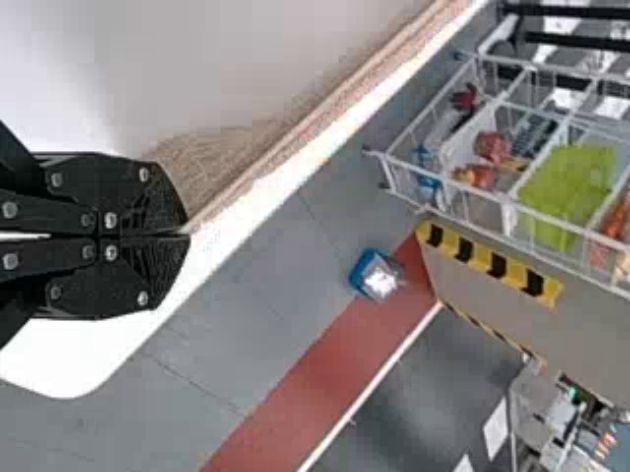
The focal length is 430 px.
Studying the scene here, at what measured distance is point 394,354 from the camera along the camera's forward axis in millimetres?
2907

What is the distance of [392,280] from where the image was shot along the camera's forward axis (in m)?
2.18

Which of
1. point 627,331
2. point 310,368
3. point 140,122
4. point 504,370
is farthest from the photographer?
point 504,370

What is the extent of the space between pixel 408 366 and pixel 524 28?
2.34 m

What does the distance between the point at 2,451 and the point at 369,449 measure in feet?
8.55

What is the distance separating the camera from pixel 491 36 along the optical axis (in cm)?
213.0

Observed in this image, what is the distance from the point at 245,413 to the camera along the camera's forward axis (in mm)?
2047

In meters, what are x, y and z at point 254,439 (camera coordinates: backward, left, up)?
(-2.194, 0.306, -1.043)

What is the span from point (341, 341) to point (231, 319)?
0.84m

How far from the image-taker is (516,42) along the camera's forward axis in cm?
225.6

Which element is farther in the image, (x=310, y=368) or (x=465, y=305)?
(x=465, y=305)

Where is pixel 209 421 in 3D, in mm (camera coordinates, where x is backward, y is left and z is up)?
(-1899, 463, -822)

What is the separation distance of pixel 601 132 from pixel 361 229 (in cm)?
116.3

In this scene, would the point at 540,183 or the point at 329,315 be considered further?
the point at 329,315

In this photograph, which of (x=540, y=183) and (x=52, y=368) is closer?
(x=52, y=368)

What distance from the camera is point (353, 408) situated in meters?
2.80

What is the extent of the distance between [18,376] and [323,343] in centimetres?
191.6

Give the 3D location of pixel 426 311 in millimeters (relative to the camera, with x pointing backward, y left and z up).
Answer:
(-2961, -778, -530)

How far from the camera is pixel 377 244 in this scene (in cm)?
221.3

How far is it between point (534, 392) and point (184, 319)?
231.81 inches

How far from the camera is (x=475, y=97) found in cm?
194.8

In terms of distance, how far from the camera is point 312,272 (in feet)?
6.42

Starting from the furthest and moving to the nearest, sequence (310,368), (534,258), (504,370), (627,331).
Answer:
(504,370) > (310,368) > (534,258) > (627,331)
